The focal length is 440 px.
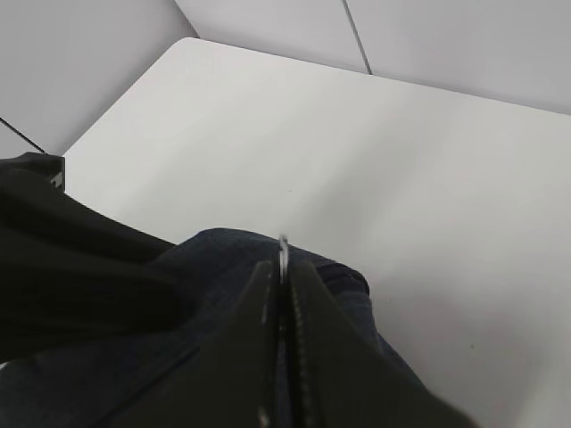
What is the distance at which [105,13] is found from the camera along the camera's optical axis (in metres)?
0.735

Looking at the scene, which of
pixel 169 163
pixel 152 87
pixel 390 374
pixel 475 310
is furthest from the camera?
pixel 152 87

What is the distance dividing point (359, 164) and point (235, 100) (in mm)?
254

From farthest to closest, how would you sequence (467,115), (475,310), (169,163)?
(169,163) > (467,115) > (475,310)

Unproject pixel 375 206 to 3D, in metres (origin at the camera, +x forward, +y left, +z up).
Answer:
(0.394, -0.079, -0.008)

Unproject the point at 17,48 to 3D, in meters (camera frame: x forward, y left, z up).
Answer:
(0.675, 0.414, 0.229)

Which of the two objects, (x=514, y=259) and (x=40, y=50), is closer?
(x=514, y=259)

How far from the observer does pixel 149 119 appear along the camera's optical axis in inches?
27.52

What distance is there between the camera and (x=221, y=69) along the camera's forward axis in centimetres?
68.8

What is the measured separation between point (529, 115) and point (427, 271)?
0.168 m

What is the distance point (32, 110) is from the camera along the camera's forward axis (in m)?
0.727

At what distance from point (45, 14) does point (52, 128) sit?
0.605ft

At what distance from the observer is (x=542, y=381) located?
0.258 m

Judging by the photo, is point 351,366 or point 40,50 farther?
point 40,50

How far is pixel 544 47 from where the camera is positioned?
0.333m

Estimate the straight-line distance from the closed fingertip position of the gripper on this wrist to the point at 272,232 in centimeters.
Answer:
31.2

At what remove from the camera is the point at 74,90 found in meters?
0.756

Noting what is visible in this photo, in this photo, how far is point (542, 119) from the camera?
370 millimetres

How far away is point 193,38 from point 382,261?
2.032 feet

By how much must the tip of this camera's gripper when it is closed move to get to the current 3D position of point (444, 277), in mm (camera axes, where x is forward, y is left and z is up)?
(204, -117, -34)

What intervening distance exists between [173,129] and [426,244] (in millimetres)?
429

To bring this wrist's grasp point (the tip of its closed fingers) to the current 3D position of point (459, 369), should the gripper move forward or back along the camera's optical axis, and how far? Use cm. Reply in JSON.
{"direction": "forward", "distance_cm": 16.1}

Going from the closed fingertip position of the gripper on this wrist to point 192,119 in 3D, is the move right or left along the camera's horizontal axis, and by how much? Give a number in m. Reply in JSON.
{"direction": "left", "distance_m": 0.137}

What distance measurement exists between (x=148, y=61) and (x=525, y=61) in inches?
25.91

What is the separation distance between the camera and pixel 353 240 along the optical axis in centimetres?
38.3

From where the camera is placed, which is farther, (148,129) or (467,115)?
(148,129)

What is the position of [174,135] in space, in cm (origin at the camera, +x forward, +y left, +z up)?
(63.5, 16.4, 9.1)
